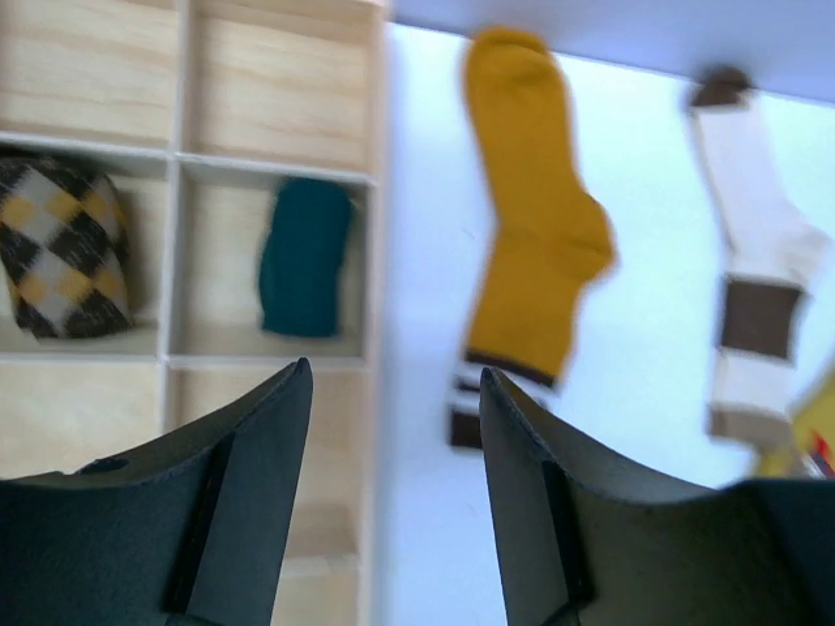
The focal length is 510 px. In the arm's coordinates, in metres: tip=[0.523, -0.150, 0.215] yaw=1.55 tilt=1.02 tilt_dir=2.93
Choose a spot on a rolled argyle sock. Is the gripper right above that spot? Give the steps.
Rolled argyle sock: pixel (59, 240)
Spot straight below the gripper: (318, 374)
Error right in the image ≈ -0.131 m
Error up in the image ≈ 0.062 m
Image right, in the arm's axes = (cos(yaw), sin(yaw)) = (cos(1.55), sin(1.55)) = (0.021, 1.000)
Image up, in the arm's axes = (-sin(yaw), cos(yaw)) = (-1.000, 0.021)
Move = error right × image right + error up × image up = -0.131 × (0.021, 1.000) + 0.062 × (-1.000, 0.021) = (-0.065, -0.130) m
New position = tip + move = (0.523, -0.150) + (-0.065, -0.130) = (0.458, -0.280) m
Length of the move = √((-0.065)² + (-0.130)²) = 0.145 m
Lined up (within 0.02 m)? 0.145 ≥ 0.02, so no
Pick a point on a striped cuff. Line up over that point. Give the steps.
Striped cuff: pixel (504, 386)
Spot straight below the gripper: (318, 374)
Error right in the image ≈ 0.020 m
Error up in the image ≈ -0.002 m
Image right, in the arm's axes = (cos(yaw), sin(yaw)) = (cos(1.55), sin(1.55)) = (0.021, 1.000)
Image up, in the arm's axes = (-sin(yaw), cos(yaw)) = (-1.000, 0.021)
Move = error right × image right + error up × image up = 0.020 × (0.021, 1.000) + (-0.002) × (-1.000, 0.021) = (0.002, 0.020) m
New position = tip + move = (0.523, -0.150) + (0.002, 0.020) = (0.525, -0.130) m
Length of the move = √(0.002² + 0.020²) = 0.02010 m
Lined up to begin with (within 0.02 m)? 0.02010 ≥ 0.02, so no
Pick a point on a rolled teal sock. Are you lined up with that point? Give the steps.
Rolled teal sock: pixel (303, 254)
Spot straight below the gripper: (318, 374)
Error right in the image ≈ -0.015 m
Error up in the image ≈ 0.070 m
Image right, in the arm's axes = (cos(yaw), sin(yaw)) = (cos(1.55), sin(1.55)) = (0.021, 1.000)
Image up, in the arm's axes = (-sin(yaw), cos(yaw)) = (-1.000, 0.021)
Move = error right × image right + error up × image up = -0.015 × (0.021, 1.000) + 0.070 × (-1.000, 0.021) = (-0.070, -0.014) m
New position = tip + move = (0.523, -0.150) + (-0.070, -0.014) = (0.453, -0.164) m
Length of the move = √((-0.070)² + (-0.014)²) = 0.071 m
Lined up (within 0.02 m)? 0.071 ≥ 0.02, so no
